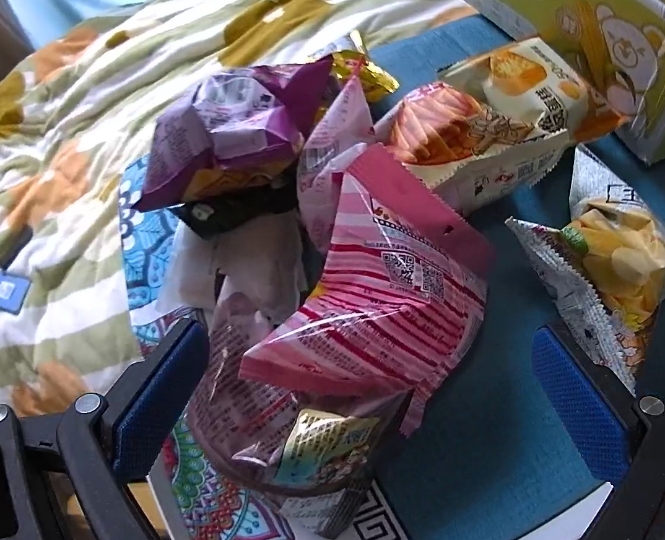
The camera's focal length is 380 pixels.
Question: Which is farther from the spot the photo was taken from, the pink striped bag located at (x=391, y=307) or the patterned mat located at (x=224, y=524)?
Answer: the patterned mat

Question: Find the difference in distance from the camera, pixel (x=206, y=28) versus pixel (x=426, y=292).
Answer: Around 565 mm, I think.

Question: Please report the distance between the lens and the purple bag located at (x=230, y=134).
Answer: It's roughly 195 mm from the lens.

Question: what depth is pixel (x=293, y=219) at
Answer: I'd say 249 mm.

